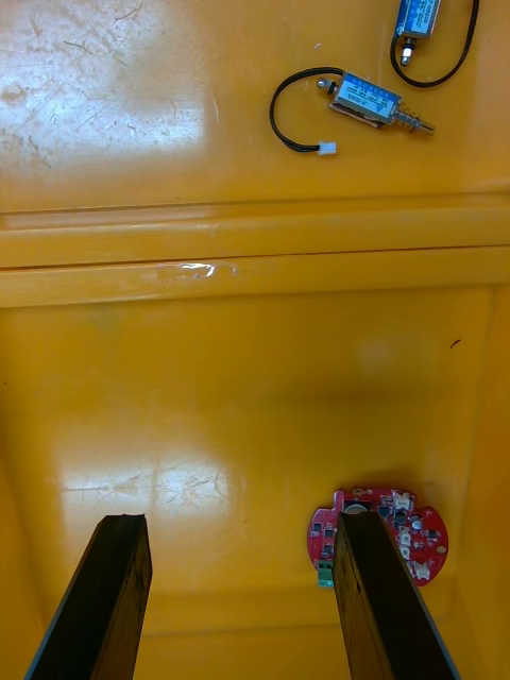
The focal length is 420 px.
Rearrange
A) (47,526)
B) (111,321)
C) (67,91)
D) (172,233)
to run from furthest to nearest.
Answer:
(47,526) → (111,321) → (67,91) → (172,233)

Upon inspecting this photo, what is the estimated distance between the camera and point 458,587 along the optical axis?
0.294m

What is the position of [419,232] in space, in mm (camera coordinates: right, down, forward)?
(68, -38, 161)

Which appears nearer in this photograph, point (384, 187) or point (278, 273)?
point (278, 273)

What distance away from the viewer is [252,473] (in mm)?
269

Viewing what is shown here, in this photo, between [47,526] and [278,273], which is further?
[47,526]

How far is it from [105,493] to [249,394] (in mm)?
118

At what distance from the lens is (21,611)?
28.4cm

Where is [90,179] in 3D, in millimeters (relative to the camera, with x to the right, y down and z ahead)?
(-80, -78, 215)

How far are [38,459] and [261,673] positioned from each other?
22.7cm

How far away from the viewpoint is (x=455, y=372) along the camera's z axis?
0.249 meters

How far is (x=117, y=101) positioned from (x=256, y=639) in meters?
0.366

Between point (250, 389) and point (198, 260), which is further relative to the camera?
point (250, 389)

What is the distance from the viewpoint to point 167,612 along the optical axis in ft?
1.000

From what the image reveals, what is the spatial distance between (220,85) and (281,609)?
13.50 inches

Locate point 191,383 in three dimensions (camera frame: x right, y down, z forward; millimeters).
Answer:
(-32, 32, 250)

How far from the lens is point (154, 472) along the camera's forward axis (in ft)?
0.881

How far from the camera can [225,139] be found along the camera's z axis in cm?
21.0

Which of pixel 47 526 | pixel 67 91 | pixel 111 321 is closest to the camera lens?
pixel 67 91

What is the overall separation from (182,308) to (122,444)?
9.7 centimetres

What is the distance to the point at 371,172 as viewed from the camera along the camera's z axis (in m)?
0.215

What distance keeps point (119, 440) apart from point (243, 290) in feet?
0.486

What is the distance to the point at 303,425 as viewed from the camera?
259 mm
